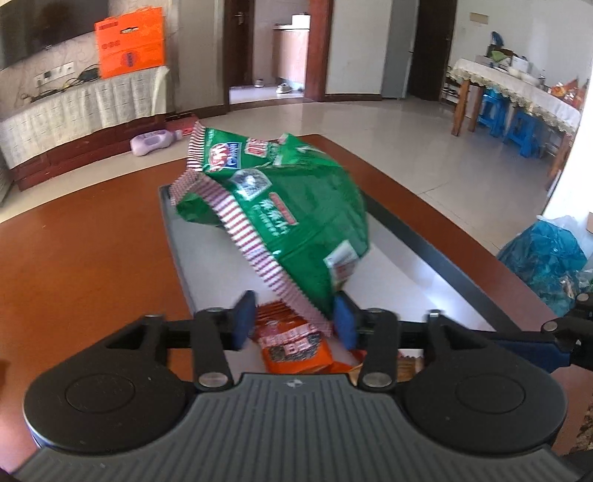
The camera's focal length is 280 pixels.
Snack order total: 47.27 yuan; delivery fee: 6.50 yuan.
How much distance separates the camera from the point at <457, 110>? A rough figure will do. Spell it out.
two hundred four centimetres
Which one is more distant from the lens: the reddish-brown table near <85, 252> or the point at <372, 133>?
the point at <372, 133>
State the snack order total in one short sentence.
The snack order total is 47.27 yuan.
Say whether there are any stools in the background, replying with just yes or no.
Yes
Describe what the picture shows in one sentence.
A black gripper with two blue-tipped fingers reaches over a tray holding a green packet and smaller wrapped items on a reddish-brown table, with a tiled room behind.
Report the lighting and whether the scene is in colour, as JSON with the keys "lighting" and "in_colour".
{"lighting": "indoor, fairly bright", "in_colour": true}
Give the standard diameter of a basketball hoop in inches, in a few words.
18 inches across
